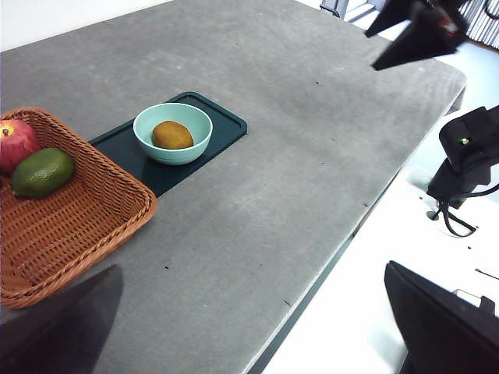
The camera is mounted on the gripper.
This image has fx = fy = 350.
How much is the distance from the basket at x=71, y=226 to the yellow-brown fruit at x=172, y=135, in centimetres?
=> The distance is about 19.5 cm.
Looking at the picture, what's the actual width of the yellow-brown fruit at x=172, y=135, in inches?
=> About 2.4 in, judging by the image.
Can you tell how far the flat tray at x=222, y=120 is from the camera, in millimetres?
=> Around 668 mm.
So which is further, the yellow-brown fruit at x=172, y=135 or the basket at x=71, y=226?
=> The yellow-brown fruit is further.
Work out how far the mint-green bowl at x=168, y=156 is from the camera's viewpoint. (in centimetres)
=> It's 53.7 cm away.
